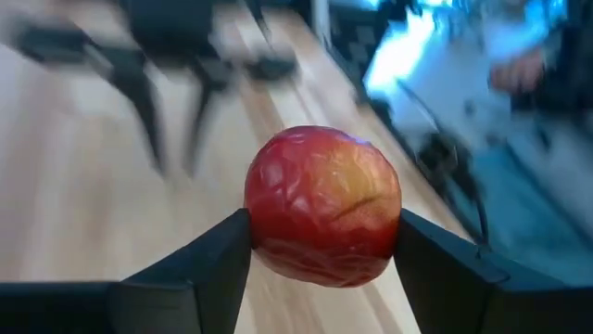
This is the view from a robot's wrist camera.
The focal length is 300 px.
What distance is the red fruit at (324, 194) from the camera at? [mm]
90 mm
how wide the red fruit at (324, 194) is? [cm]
5.1 cm
